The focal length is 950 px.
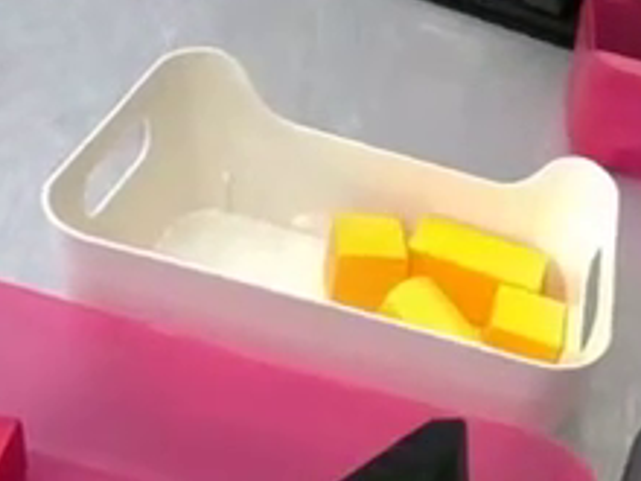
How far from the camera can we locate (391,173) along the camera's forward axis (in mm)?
434

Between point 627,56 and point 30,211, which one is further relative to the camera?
point 627,56

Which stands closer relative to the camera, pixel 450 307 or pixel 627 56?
pixel 450 307

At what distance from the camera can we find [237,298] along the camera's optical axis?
314 millimetres

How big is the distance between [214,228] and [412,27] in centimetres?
27.8

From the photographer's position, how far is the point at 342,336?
12.26 inches

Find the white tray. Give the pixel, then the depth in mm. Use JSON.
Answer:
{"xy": [304, 164], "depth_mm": 444}

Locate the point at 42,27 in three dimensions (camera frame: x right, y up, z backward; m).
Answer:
(-0.152, 0.119, -0.582)

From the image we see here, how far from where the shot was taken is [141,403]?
0.331 meters

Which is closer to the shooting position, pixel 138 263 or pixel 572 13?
pixel 138 263

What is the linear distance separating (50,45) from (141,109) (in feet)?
0.651

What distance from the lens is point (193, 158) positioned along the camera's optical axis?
44.3 centimetres

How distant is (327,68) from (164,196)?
0.653ft

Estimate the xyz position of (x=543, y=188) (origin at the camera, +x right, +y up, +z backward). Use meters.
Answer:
(0.101, 0.024, -0.421)

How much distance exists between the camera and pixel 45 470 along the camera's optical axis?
34.4cm

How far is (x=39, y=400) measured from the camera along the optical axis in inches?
13.37

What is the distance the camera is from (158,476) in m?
0.344

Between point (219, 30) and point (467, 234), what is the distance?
0.842 ft
